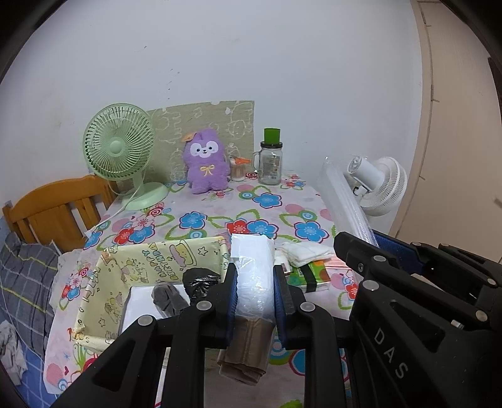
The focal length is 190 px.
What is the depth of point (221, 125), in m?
0.624
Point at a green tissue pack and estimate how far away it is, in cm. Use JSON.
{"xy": [313, 276], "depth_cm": 29.3}
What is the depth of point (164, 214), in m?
0.494
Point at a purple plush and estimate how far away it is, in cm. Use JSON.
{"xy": [207, 163], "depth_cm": 56.8}
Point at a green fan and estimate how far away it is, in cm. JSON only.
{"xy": [119, 147], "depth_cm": 37.0}
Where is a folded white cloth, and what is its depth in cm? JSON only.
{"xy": [307, 251], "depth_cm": 30.9}
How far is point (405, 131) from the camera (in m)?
0.792
